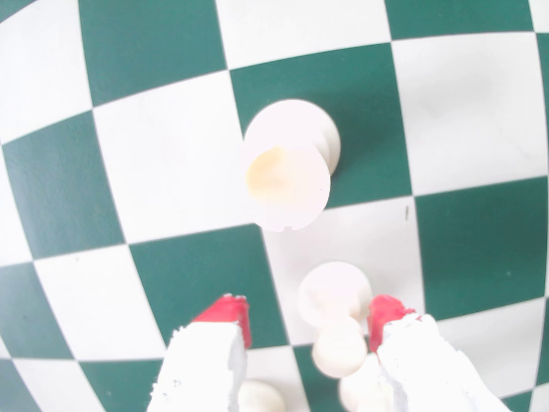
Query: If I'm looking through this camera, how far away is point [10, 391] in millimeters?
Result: Approx. 144 mm
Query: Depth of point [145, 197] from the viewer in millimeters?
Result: Approx. 112 mm
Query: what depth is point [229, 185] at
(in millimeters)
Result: Approx. 109 mm
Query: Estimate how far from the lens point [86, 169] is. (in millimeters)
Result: Approx. 111 mm
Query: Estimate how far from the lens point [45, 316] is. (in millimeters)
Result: Approx. 127 mm
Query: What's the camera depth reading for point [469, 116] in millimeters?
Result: Approx. 99 mm
